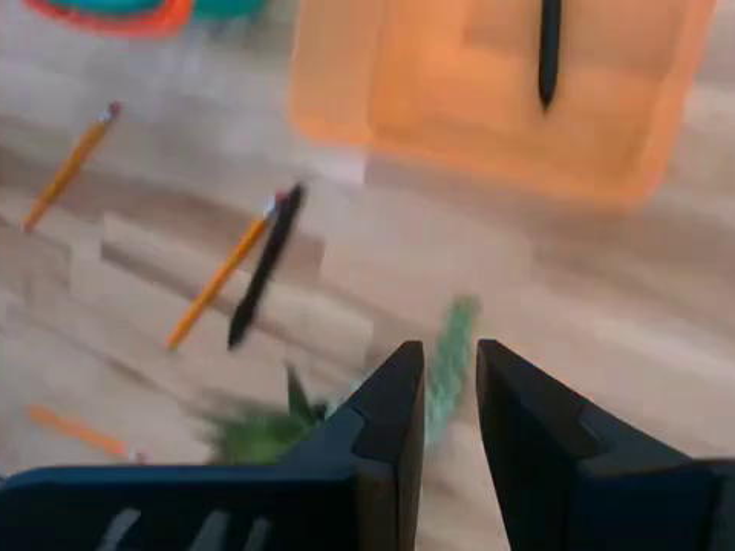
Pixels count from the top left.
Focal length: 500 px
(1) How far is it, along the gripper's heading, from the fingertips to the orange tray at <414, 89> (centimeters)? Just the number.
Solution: 22.5
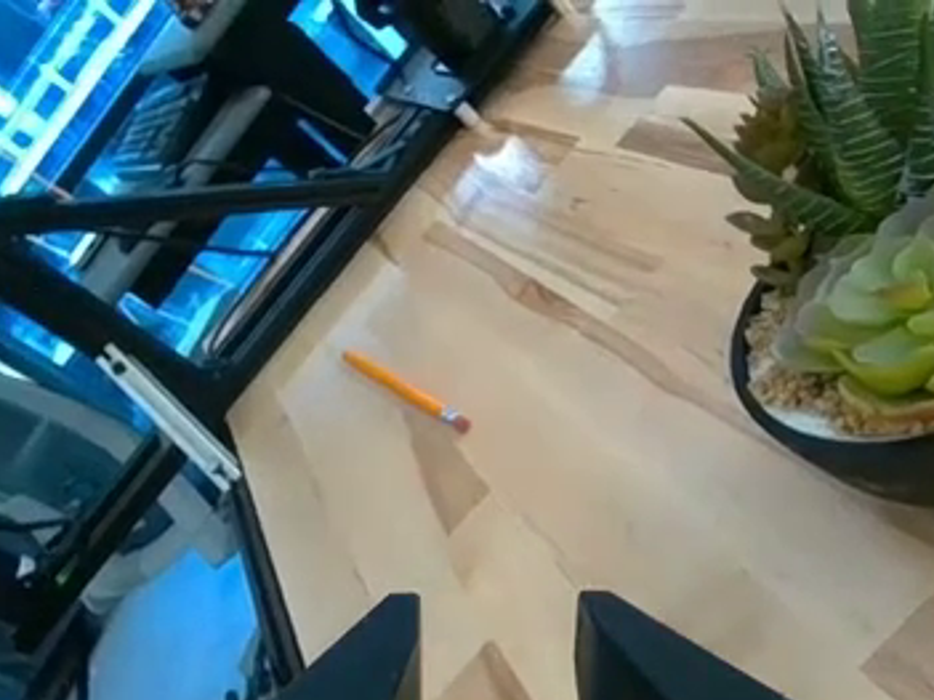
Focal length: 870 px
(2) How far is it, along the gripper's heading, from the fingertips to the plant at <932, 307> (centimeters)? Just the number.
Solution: 10.1
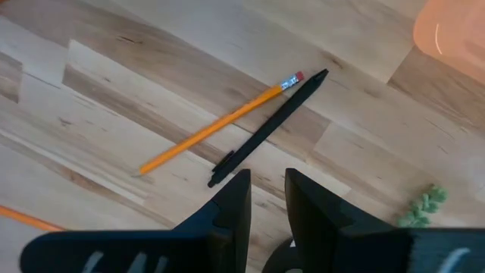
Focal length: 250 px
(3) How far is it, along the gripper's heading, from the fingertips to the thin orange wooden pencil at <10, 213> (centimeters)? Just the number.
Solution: 14.8
